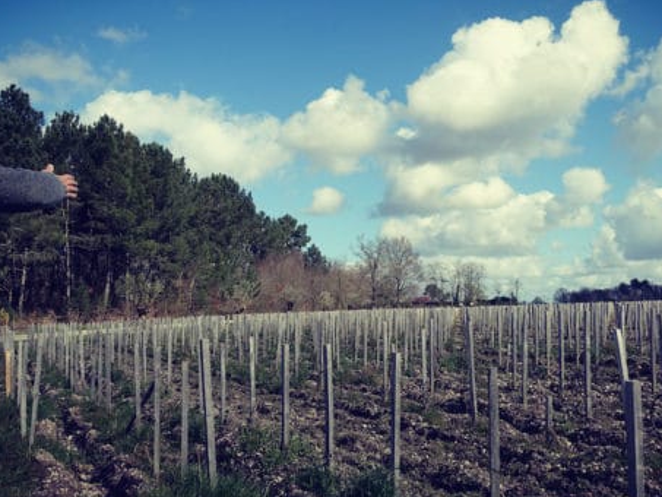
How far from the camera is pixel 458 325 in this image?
32955mm

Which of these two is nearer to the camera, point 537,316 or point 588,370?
point 588,370

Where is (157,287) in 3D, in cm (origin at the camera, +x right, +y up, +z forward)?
(-1218, -278, 3843)

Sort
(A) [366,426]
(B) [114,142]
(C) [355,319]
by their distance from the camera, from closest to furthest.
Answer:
(A) [366,426], (C) [355,319], (B) [114,142]

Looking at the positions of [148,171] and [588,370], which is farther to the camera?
[148,171]

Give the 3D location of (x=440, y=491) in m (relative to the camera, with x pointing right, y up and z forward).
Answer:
(1.29, -2.85, 6.17)

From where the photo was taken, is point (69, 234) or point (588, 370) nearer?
point (588, 370)

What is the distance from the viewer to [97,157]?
34.6 metres

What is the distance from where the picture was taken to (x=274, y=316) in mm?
27883

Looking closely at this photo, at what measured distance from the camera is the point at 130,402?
451 inches

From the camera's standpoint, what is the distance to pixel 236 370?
1606cm

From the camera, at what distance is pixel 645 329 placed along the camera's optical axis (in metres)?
22.1

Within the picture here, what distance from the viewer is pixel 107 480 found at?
6723 millimetres

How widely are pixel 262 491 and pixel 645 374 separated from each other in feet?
39.2

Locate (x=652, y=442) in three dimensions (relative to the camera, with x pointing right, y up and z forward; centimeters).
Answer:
(486, -293, 782)

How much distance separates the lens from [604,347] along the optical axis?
1843cm

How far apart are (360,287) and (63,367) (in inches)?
1855

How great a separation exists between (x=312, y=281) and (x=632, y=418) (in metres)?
57.8

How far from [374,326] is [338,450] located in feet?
53.6

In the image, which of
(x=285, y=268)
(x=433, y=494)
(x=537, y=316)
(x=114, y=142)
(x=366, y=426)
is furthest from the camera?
(x=285, y=268)

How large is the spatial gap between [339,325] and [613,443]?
1692 cm

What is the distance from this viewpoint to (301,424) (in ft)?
31.3

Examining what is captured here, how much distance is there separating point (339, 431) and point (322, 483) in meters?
2.92
